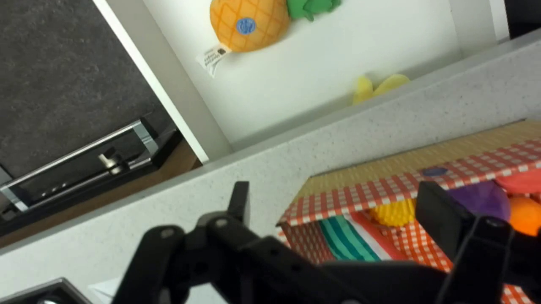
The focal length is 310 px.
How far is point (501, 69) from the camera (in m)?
0.28
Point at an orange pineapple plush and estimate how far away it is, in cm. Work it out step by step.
Pixel: (250, 21)
Opposite edges: (212, 26), (288, 26)
Span in the image = 288 − 212 = 76 px
Real span ≈ 9.5 cm
Depth = focal length × real span ÷ span in the image = 310 × 9.5 ÷ 76 = 38.8 cm
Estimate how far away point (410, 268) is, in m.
0.09
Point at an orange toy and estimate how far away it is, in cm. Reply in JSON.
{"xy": [525, 221], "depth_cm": 29.7}
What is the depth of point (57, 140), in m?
1.37
